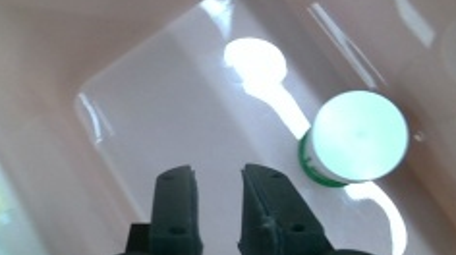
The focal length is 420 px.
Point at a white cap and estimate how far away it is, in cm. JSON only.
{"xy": [358, 138], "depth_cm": 18.1}
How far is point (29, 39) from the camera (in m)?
0.206
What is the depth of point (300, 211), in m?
0.086
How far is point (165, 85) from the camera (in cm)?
25.6
